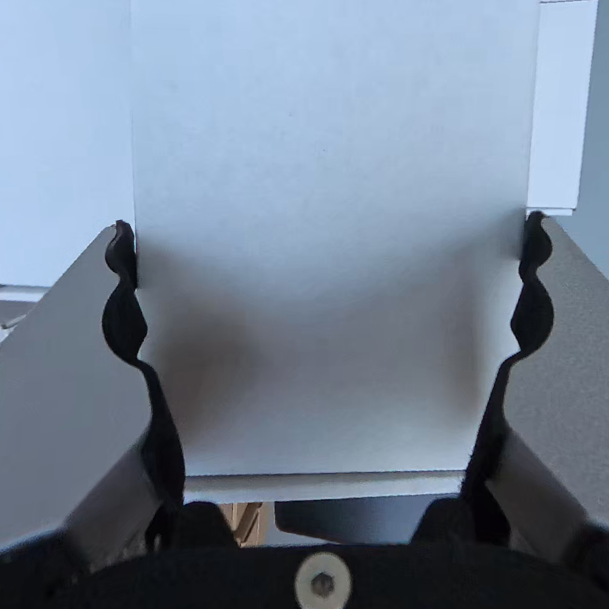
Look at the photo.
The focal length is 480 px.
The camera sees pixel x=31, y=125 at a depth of 0.207 m.
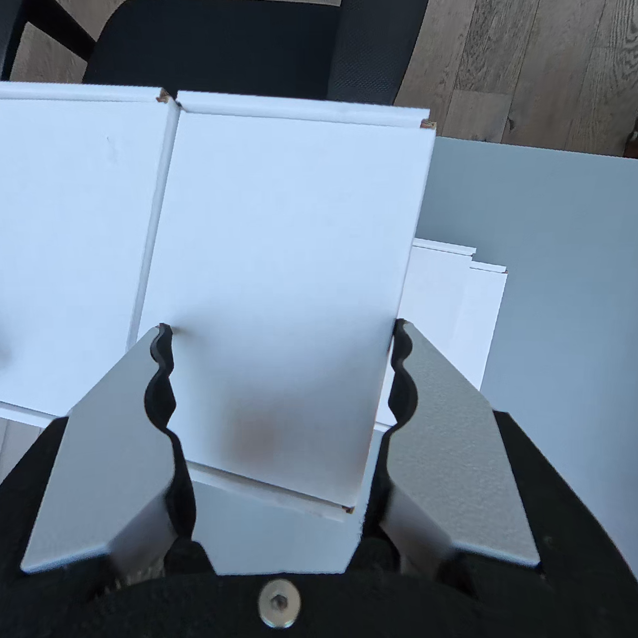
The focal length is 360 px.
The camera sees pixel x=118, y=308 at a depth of 0.153 m.
